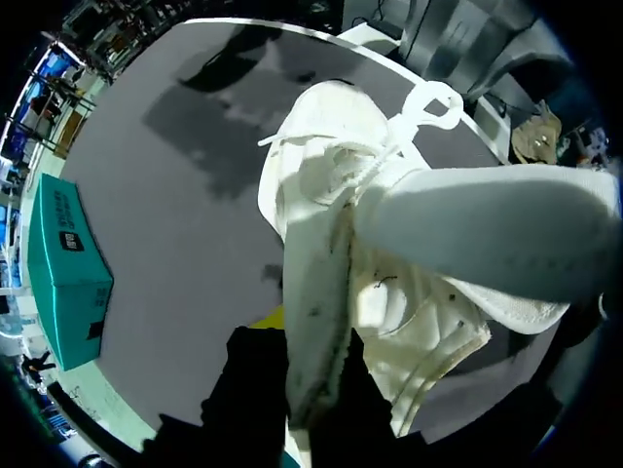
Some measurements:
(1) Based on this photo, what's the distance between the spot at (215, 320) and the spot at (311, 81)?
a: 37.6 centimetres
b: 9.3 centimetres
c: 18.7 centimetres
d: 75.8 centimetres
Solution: a
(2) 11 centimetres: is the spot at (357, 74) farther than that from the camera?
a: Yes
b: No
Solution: a
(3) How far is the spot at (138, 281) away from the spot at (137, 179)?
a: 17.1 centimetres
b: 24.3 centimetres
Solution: a
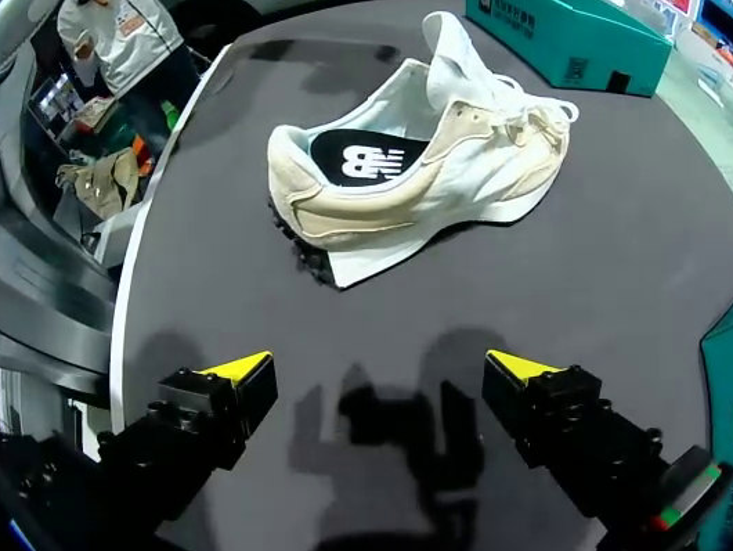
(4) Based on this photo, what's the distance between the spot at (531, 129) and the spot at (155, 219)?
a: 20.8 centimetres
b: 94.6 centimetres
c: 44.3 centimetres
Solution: c
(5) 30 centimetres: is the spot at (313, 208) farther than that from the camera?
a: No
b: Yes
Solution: a
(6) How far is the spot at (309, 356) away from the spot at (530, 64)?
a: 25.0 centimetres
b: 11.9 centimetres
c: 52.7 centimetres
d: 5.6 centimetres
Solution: c
